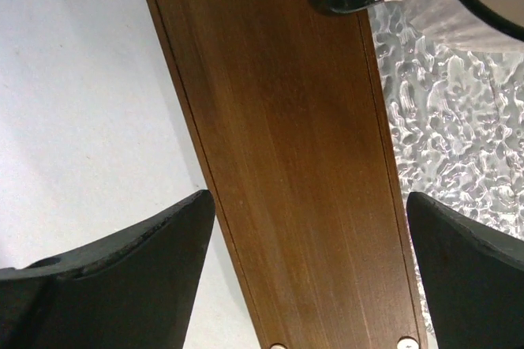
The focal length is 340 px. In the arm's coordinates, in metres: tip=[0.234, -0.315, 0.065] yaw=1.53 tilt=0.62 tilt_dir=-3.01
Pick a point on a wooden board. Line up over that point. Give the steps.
Wooden board: pixel (291, 166)
Where the gripper would land: (316, 182)
Gap right in the image ≈ -0.012 m
Gap up in the image ≈ 0.008 m
Image right, in the arm's axes = (cos(yaw), sin(yaw)) = (cos(1.53), sin(1.53)) = (0.041, 0.999)
Image up, in the arm's axes = (-sin(yaw), cos(yaw)) = (-0.999, 0.041)
Move = gap right * image right + gap up * image up = -0.012 * (0.041, 0.999) + 0.008 * (-0.999, 0.041) = (-0.008, -0.012) m
Goal = tip + move = (0.234, -0.315) + (-0.008, -0.012) = (0.226, -0.327) m
Distance to move = sqrt((-0.008)^2 + (-0.012)^2) = 0.014 m
Lined up already (within 0.02 m)? 0.014 < 0.02, so yes
